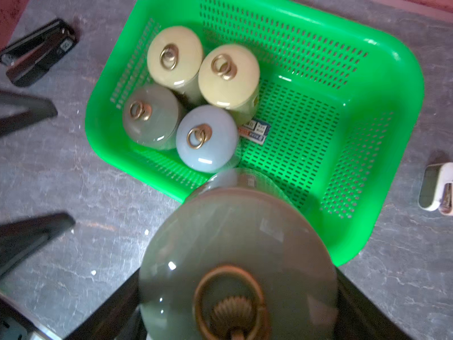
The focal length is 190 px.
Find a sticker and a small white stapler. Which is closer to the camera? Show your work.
Sticker: pixel (254, 131), depth: about 32.3 cm
Small white stapler: pixel (443, 189), depth: about 25.9 cm
Compare the depths: 25.9 < 32.3
Closer: small white stapler
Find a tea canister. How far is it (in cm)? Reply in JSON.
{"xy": [237, 259], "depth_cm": 6.8}
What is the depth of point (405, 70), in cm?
21.3
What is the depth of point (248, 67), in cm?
24.4
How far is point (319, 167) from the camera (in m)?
0.304
